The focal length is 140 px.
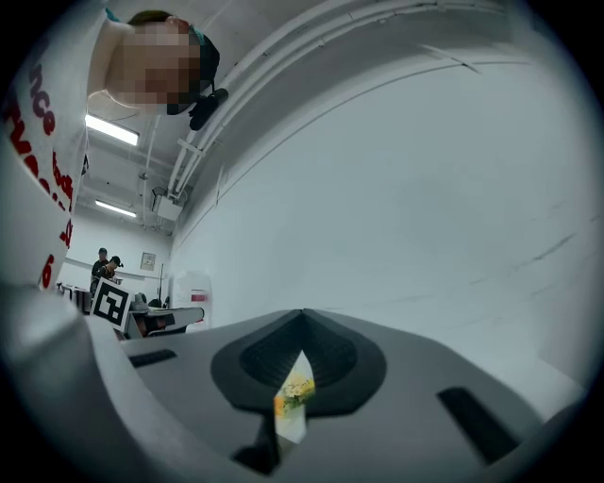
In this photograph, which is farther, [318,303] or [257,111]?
[257,111]

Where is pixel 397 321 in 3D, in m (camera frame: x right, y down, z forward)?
(0.252, 0.218, 0.311)

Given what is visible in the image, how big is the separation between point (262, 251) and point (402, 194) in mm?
616

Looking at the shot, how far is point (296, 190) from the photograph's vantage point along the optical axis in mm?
631

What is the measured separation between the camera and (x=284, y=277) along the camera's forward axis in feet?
1.866

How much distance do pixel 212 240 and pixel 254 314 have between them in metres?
0.818

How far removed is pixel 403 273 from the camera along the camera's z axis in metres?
0.332

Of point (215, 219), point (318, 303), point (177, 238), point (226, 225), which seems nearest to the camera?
point (318, 303)

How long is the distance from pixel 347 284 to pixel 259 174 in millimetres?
840

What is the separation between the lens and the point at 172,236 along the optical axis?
134.14 inches

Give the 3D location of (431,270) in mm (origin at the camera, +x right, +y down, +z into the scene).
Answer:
(328, 78, 289)

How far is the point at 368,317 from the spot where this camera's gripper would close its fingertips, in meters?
0.360

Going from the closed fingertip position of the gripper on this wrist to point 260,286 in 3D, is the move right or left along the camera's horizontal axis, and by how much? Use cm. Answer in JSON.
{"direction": "left", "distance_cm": 20.0}

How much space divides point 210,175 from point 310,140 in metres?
1.764

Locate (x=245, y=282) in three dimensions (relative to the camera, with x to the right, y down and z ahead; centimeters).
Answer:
(-30.7, 22.7, 71.4)

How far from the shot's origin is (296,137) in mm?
730

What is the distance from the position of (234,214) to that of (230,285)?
48.7cm

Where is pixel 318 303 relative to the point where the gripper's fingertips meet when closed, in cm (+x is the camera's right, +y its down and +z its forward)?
(5.8, 16.2, 35.3)

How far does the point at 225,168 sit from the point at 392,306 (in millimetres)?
1831

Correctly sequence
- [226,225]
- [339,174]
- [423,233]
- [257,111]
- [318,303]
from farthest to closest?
[257,111], [226,225], [339,174], [318,303], [423,233]

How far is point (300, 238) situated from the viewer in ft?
1.842

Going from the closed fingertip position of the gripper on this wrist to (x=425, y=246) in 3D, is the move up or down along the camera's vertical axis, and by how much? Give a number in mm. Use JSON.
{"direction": "up", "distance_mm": 35}

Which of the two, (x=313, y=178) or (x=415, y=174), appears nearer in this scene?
(x=415, y=174)

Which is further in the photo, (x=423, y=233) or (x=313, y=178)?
(x=313, y=178)

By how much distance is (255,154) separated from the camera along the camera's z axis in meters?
1.009

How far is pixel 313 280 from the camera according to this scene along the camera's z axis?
1.608 feet

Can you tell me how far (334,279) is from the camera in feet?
1.467
